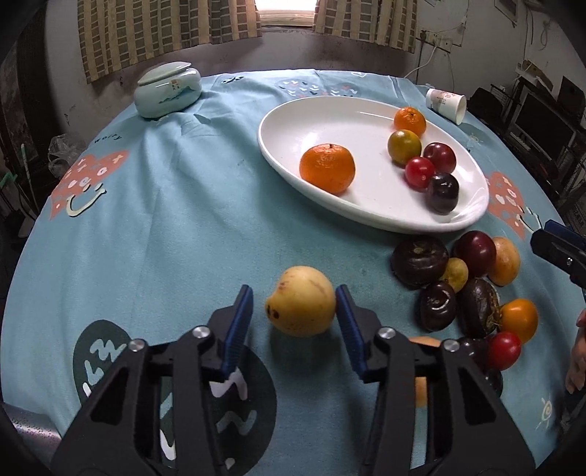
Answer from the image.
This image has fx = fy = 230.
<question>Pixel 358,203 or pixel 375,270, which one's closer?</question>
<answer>pixel 375,270</answer>
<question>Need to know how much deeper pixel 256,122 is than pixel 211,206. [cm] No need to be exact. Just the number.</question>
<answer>9</answer>
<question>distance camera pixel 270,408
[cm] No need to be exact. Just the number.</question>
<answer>9</answer>
